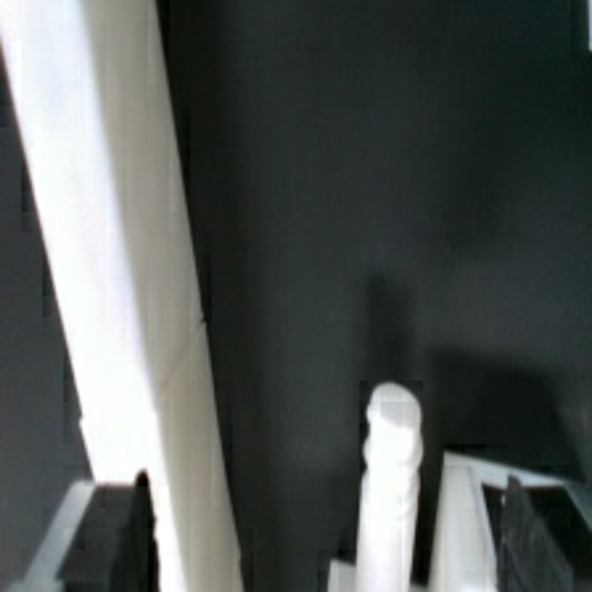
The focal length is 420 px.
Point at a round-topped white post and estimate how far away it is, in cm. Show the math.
Position in the image: (392, 450)
Edges: (364, 486), (419, 491)
Size in the image = sqrt((419 - 364)^2 + (491 - 486)^2) = 55 px
Real size ≈ 1.4 cm
Depth = focal length * real size / size in the image = 420 * 1.4 / 55 = 10.7 cm
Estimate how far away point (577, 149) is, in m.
0.101
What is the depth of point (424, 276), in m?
0.114
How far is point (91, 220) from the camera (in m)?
0.094
